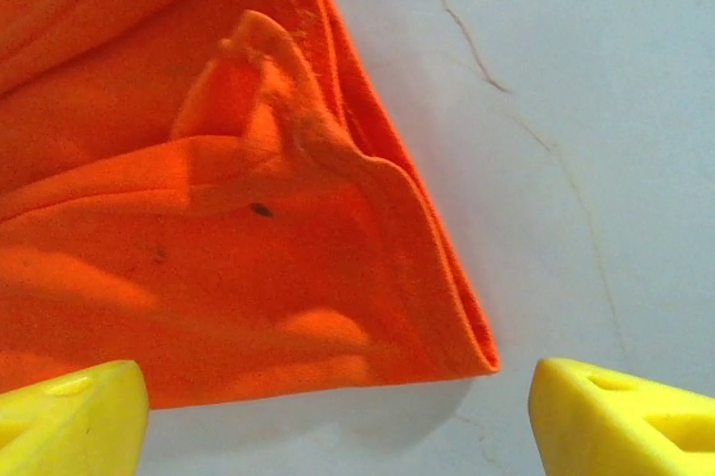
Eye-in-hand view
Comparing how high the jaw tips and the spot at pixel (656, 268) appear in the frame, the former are lower.
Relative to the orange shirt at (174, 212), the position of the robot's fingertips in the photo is lower.
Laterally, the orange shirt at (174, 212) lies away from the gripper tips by 5 centimeters to the left.
